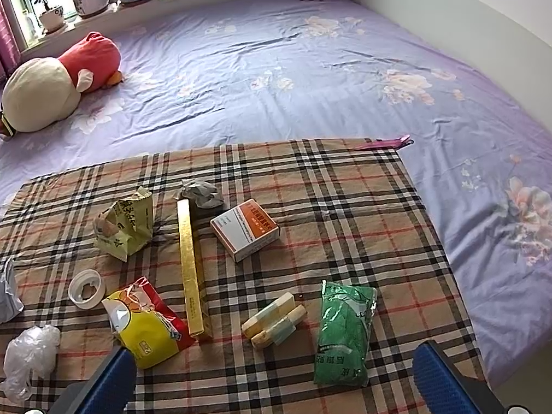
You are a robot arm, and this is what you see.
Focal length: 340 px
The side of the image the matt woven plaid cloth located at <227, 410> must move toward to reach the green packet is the right.
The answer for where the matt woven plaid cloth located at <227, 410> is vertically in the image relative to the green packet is down.
